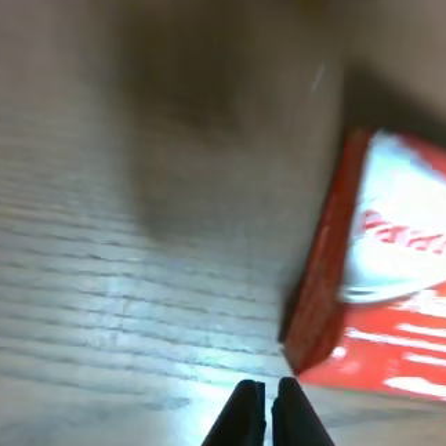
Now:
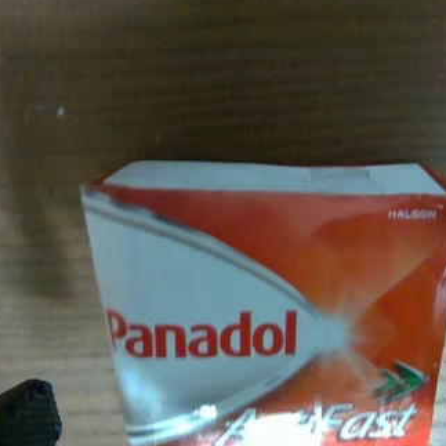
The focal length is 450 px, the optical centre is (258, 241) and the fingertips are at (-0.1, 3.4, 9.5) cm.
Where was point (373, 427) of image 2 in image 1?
out of view
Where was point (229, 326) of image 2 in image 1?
[435, 235]
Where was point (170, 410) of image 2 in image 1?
[383, 280]
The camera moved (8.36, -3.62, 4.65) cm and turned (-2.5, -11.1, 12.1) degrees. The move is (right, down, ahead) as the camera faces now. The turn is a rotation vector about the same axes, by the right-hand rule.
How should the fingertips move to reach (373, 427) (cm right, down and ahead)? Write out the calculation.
In image 1: out of view, so can't triangulate
Depth ≈ 8.9 cm
Right of the camera = (x - centre x) * depth / focal length = (373 - 258) * 8.9 / 450 = 2.3 cm
Down from the camera = (y - centre y) * depth / focal length = (427 - 241) * 8.9 / 450 = 3.7 cm
From the fingertips = (right, down, depth) - fingertips = (2.3, 3.7, 8.9) - (-0.1, 3.4, 9.5) = (2.4, 0.3, -0.6) cm
Is that point where the fingertips would close? maybe
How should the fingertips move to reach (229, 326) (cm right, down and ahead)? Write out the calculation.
In image 1: (435, 235)
Lens distortion: small
With the camera's turn undone = (435, 235) rotated by (2.5, 11.1, -12.1) degrees = (537, 163)
Disparity in x = 537 - 229 = 308 px
Pixels from centre = 537 - 258 = 279 px
Depth = (focal length * move right - pixels from centre * move ahead) / disparity = (450 * 8.36 - 279 * 4.65) / 308 = (3762 - 1297.35) / 308 = 2464.65 / 308 = 8.0 cm
Right of the camera = (x - centre x) * depth / focal length = (229 - 258) * 8.0 / 450 = -0.5 cm
Down from the camera = (y - centre y) * depth / focal length = (326 - 241) * 8.0 / 450 = 1.5 cm
From the fingertips = (right, down, depth) - fingertips = (-0.5, 1.5, 8.0) - (-0.1, 3.4, 9.5) = (-0.4, -1.9, -1.5) cm
Is that point where the fingertips would close? no
